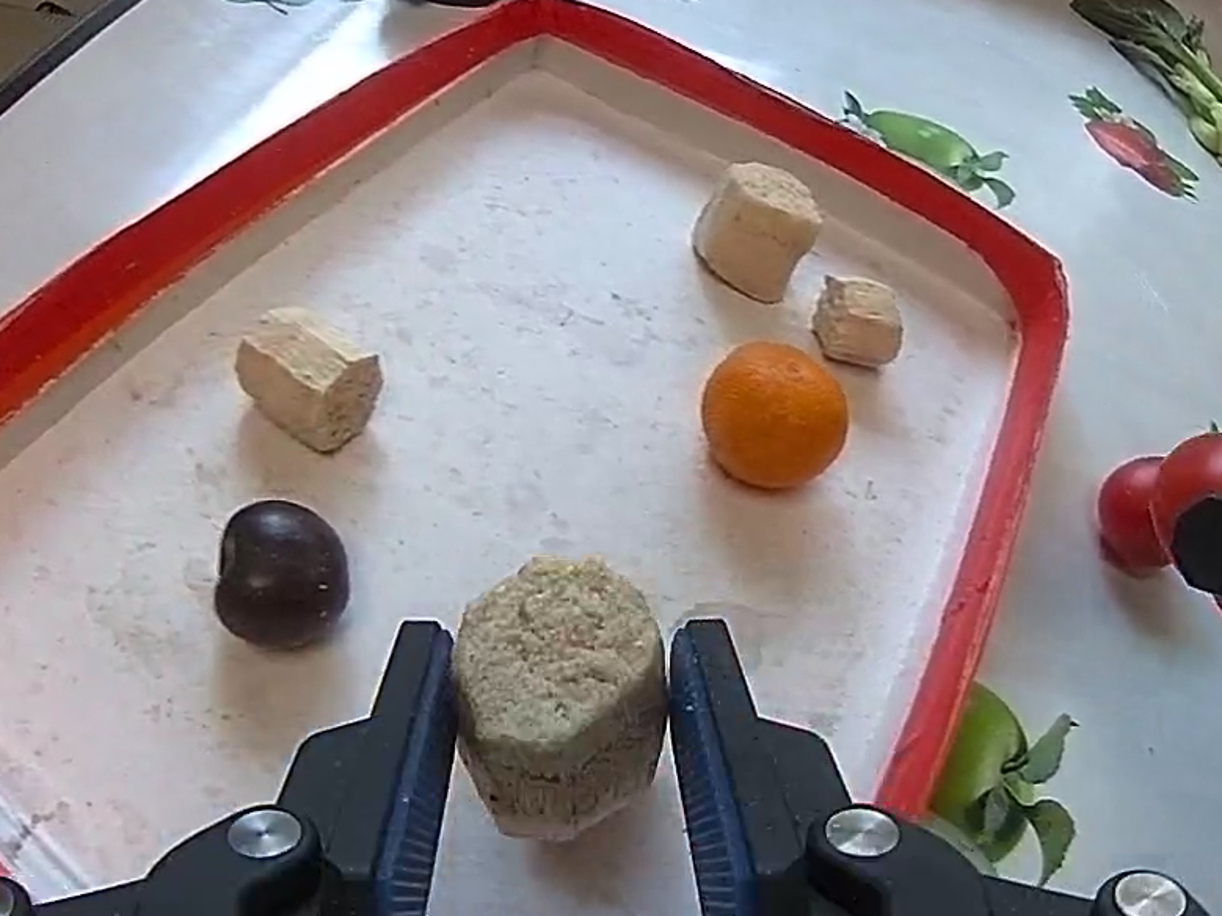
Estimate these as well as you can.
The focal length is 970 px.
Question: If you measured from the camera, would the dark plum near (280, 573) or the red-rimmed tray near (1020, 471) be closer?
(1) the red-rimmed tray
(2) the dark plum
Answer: 2

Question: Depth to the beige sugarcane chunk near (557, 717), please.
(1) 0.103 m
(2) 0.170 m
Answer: 1

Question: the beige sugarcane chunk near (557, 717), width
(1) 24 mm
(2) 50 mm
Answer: 1

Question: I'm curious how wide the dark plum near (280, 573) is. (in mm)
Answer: 25 mm

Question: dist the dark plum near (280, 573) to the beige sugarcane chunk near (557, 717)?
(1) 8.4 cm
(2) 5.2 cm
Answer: 1

